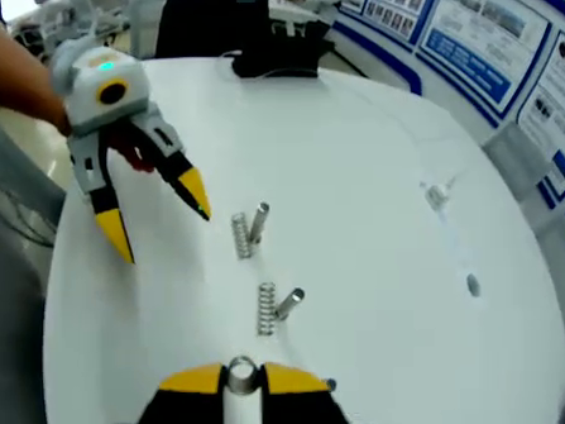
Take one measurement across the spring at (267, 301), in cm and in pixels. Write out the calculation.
Physical size ≈ 5.3 cm
Opposite edges: (267, 282), (267, 334)
Apparent size = 334 − 282 = 52 px
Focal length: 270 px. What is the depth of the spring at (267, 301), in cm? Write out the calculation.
Distance from the camera = focal length × physical size ÷ apparent size = 270 × 5.3 ÷ 52 = 27.5 cm
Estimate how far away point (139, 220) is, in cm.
29.5
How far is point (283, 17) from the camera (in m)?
1.467
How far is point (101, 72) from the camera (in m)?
0.150
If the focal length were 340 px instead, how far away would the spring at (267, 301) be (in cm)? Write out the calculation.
Distance from the camera = focal length × physical size ÷ apparent size = 340 × 5.3 ÷ 52 = 34.7 cm
